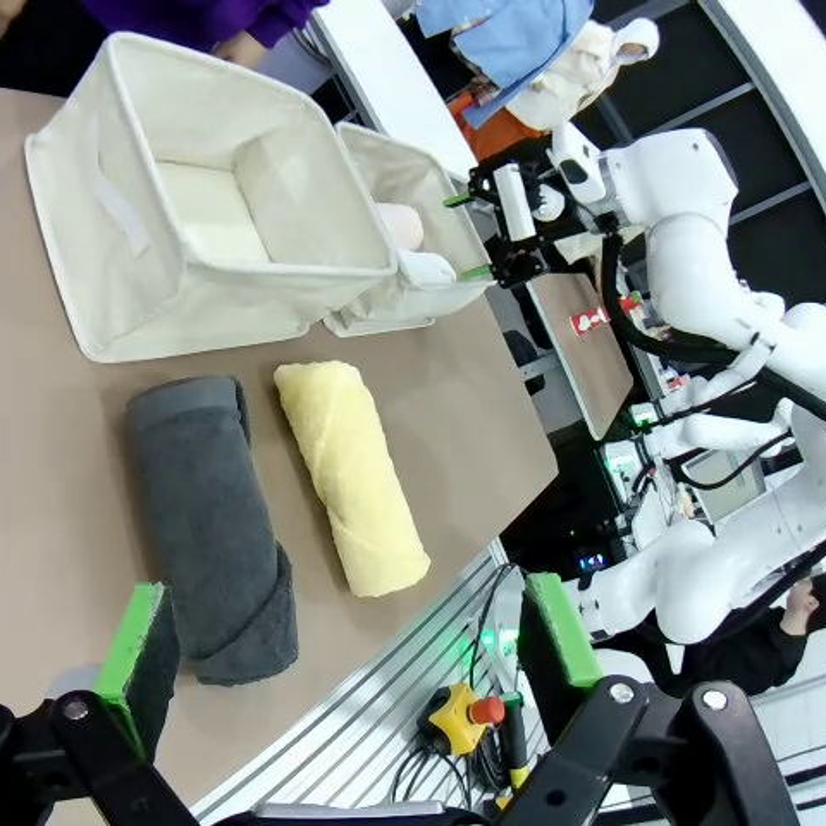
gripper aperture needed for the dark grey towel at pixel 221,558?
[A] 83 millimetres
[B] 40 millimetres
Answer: A
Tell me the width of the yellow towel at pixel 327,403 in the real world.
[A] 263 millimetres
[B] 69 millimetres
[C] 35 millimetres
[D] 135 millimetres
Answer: B
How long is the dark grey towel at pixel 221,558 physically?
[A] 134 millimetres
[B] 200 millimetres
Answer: B
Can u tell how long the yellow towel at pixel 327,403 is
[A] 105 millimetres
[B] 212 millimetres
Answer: B
